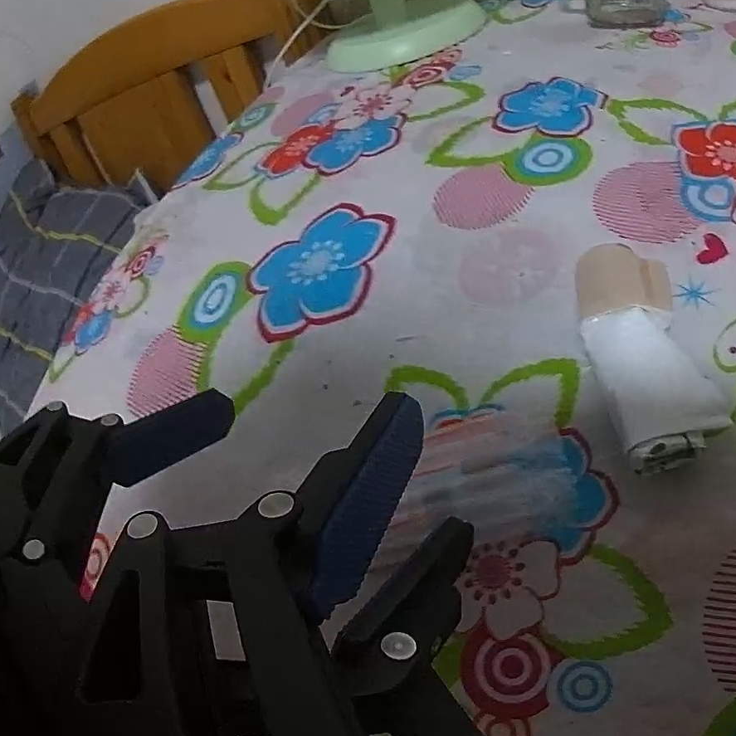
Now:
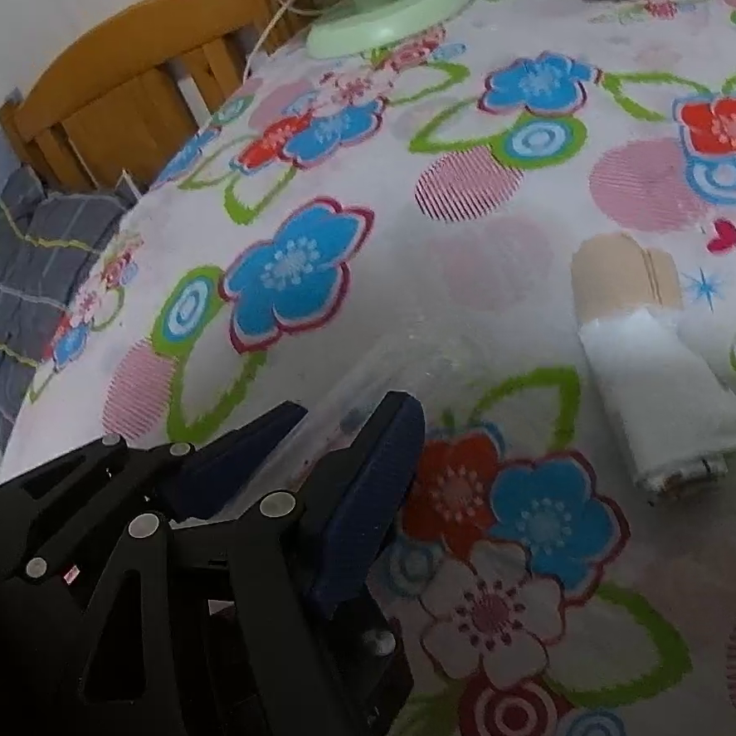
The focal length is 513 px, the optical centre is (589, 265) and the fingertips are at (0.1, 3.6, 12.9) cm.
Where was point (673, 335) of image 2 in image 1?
[663, 333]
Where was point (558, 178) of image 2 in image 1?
[564, 194]
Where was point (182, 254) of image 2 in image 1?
[209, 249]
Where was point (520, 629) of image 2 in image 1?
[519, 585]
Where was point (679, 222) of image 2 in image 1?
[673, 236]
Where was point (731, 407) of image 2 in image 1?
[711, 395]
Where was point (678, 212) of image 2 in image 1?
[672, 226]
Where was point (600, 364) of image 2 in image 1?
[598, 356]
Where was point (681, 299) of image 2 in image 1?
[672, 303]
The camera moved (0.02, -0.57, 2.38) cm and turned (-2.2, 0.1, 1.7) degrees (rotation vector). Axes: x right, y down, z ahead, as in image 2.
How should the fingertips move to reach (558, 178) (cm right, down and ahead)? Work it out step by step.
Same point in image 1: (564, 194)
Lens distortion: small
Without the rotation = (564, 194) rotated by (2.2, -0.1, -1.7) degrees = (561, 175)
Shift in x = 561 − 558 = 3 px, too small to triangulate
Depth ≈ 23.2 cm
Right of the camera = (x − centre x) × depth ÷ focal length = (558 − 589) × 23.2 ÷ 513 = -1.4 cm
Down from the camera = (y − centre y) × depth ÷ focal length = (178 − 265) × 23.2 ÷ 513 = -3.9 cm
From the fingertips = (right, down, depth) − fingertips = (-1.4, -3.9, 23.2) − (0.1, 3.6, 12.9) = (-1.5, -7.5, 10.3) cm
Is that point where the fingertips would close? no
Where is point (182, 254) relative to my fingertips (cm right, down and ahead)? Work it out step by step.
Same point in image 1: (209, 249)
Lens distortion: too large to triangulate
Depth ≈ 22.9 cm
Right of the camera ≈ -23.7 cm
Down from the camera ≈ -0.6 cm
From the fingertips = (right, down, depth) − fingertips = (-23.7, -0.6, 22.9) − (0.1, 3.6, 12.9) = (-23.8, -4.2, 10.0) cm
Is that point where the fingertips would close? no
